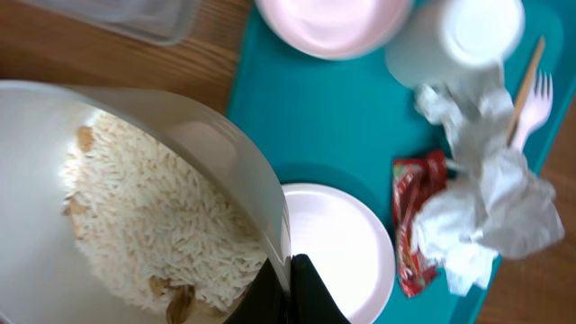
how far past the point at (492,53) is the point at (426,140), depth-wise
94 mm
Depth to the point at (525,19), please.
264 mm
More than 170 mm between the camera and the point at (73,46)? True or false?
true
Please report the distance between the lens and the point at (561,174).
299 mm
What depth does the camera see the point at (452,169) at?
265 mm
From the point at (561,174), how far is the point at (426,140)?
150 mm
